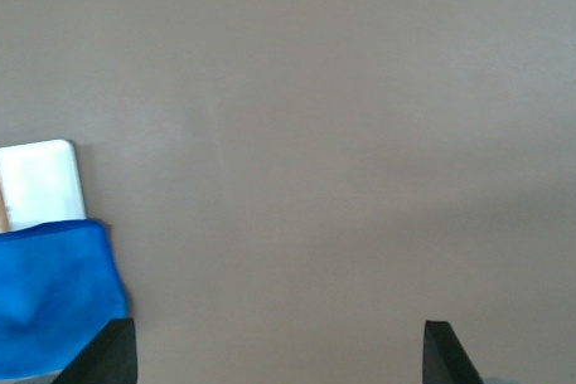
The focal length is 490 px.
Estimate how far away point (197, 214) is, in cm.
53.7
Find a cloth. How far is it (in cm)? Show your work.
Position in the image: (13, 304)
Opposite edges: (13, 232), (31, 376)
Apparent span = √((31 − 13)² + (376 − 232)²) = 145 px
True span ≈ 12.7 cm
Distance from the camera = focal length × true span ÷ apparent span = 490 × 12.7 ÷ 145 = 42.9 cm
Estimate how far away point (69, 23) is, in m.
0.520
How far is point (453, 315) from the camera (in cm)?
55.6
